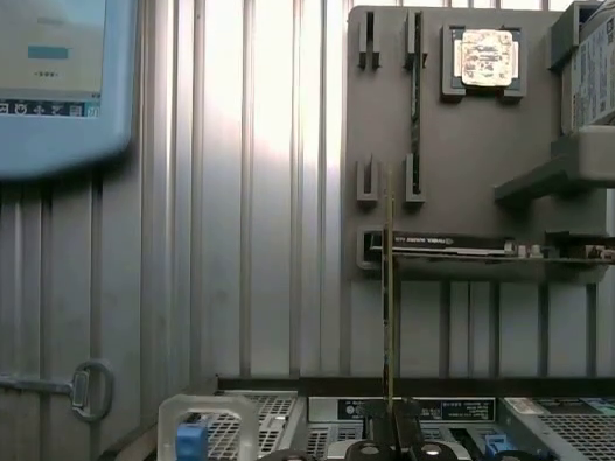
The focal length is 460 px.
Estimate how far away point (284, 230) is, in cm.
36.4
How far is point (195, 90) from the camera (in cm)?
36.5
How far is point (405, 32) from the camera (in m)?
0.361
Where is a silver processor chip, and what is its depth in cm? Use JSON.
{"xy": [487, 58], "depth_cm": 34.8}
